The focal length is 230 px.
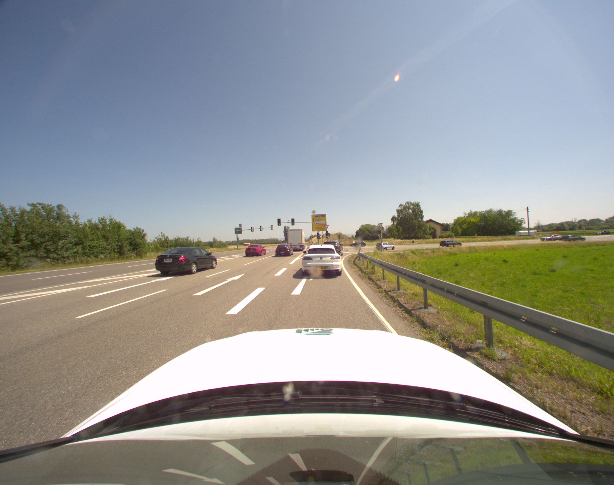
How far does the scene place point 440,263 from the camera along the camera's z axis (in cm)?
2782

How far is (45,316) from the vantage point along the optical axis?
17.1ft

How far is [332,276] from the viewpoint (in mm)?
9948

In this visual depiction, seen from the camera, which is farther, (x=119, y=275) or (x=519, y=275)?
(x=519, y=275)

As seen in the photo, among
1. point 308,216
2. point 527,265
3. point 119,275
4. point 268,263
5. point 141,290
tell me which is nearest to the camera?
point 141,290

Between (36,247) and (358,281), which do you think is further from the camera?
(36,247)

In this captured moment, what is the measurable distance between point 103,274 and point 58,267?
945 centimetres

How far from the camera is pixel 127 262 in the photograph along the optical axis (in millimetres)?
21779

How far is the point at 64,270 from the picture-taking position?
15.8m

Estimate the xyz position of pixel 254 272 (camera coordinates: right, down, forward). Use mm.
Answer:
(-2975, 1645, 12020)

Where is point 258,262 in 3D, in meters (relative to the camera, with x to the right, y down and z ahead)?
(-4.48, 1.73, 19.38)

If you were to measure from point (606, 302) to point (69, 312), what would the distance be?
67.1 feet

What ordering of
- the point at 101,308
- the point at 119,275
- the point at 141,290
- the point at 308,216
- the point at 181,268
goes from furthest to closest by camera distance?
1. the point at 308,216
2. the point at 119,275
3. the point at 181,268
4. the point at 141,290
5. the point at 101,308

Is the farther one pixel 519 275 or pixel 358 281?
pixel 519 275

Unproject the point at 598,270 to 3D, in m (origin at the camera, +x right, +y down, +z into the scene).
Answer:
(23.36, 2.32, 18.70)

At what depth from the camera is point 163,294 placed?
7.30 m

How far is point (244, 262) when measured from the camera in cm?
1938

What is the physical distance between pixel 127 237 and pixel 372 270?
27.3m

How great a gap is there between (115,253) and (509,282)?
35.6m

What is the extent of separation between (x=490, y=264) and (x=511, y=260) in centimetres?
371

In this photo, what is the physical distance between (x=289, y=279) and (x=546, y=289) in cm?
1525

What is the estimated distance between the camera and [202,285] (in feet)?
29.0

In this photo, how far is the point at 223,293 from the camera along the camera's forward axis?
23.6 feet
